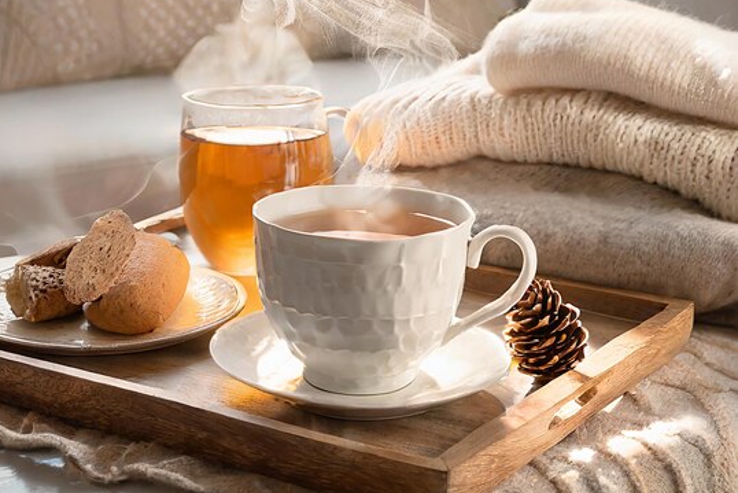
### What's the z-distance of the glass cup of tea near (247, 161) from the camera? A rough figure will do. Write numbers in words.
one hundred three centimetres

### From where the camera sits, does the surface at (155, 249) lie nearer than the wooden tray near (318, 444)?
no

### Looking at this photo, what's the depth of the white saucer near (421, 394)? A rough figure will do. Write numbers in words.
eighty-four centimetres

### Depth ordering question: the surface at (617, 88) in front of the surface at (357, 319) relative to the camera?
no

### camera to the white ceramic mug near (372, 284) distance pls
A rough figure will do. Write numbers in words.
eighty-two centimetres

